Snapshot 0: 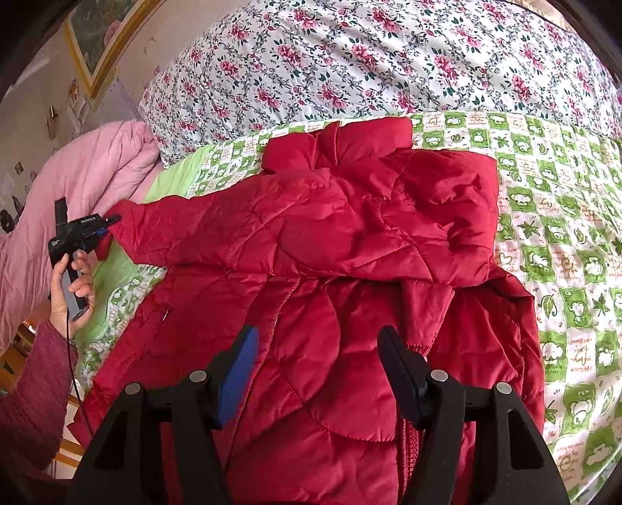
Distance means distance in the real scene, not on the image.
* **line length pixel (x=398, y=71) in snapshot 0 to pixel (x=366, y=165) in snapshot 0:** 9.4 in.
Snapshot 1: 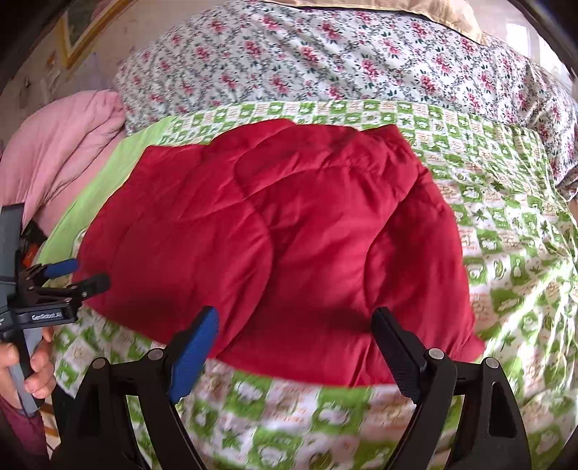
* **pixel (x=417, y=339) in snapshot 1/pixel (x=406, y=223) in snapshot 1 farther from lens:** Pixel (x=406, y=223) in snapshot 1.
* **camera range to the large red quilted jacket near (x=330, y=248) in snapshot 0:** 8.2 in.
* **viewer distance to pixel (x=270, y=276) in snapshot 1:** 5.5 in.
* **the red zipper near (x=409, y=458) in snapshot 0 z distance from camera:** 3.9 in.
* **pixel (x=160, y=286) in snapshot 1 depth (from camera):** 5.8 in.
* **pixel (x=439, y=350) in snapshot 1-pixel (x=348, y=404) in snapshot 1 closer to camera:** Pixel (x=439, y=350) in snapshot 1.
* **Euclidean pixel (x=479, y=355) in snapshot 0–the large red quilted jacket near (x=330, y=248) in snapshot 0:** 5.8 in.
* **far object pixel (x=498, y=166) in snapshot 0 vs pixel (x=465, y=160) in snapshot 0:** Pixel (x=498, y=166) in snapshot 0.
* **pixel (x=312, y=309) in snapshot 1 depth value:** 4.9 in.
